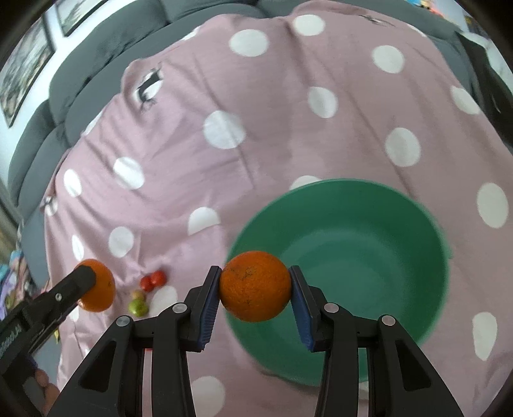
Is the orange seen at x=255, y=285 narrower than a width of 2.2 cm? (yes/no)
no
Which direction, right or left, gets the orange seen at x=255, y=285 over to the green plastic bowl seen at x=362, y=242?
right
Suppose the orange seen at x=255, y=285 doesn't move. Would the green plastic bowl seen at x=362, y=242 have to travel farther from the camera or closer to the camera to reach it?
closer
